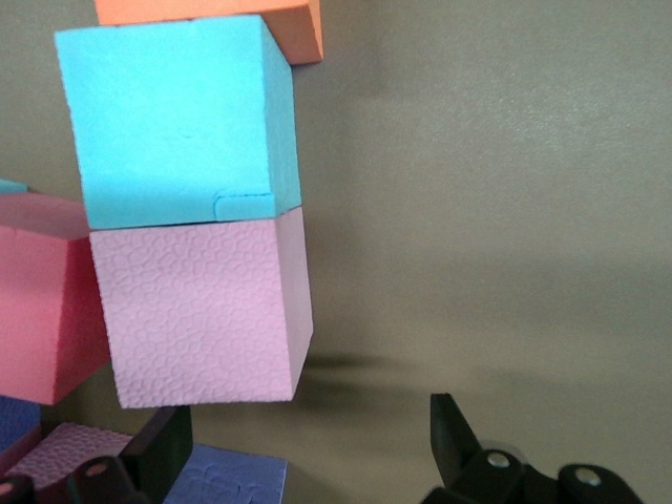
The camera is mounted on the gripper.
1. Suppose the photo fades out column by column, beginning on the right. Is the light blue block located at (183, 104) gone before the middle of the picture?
no
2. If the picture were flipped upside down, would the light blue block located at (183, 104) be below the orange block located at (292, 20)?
no
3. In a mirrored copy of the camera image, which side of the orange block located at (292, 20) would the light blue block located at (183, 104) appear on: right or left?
right
